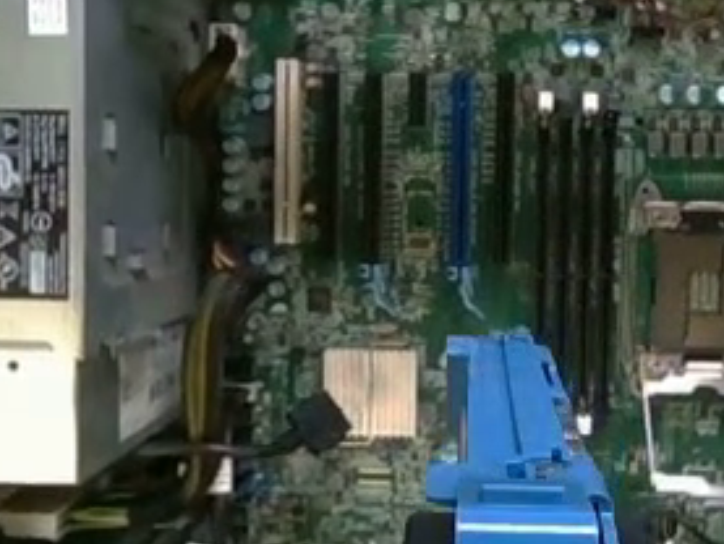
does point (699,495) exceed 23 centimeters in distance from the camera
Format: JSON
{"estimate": true}
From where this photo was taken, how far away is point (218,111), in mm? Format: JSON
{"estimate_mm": 499}
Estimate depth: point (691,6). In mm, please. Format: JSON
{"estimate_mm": 471}
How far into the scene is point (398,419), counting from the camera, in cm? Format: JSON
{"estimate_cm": 49.3}
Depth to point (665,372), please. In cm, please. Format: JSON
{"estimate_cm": 47.9}
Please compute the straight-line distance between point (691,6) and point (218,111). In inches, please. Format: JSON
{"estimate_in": 9.0}
